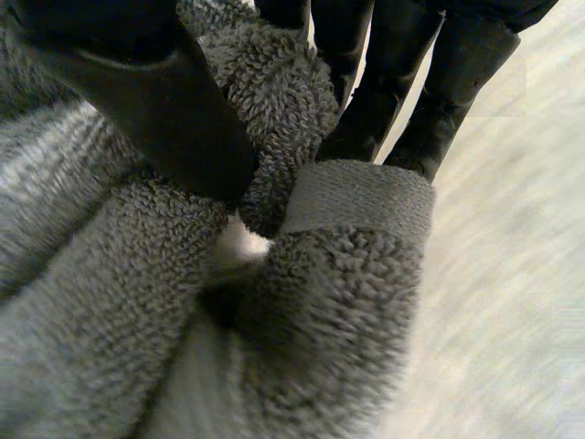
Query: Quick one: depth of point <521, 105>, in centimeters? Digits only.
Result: 50.5
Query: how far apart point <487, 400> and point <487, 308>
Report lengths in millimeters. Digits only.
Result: 118
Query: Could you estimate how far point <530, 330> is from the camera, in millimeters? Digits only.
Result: 462
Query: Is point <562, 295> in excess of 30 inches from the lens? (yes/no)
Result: no
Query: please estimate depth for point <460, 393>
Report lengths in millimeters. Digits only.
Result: 483
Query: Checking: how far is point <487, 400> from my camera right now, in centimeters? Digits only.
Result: 46.9
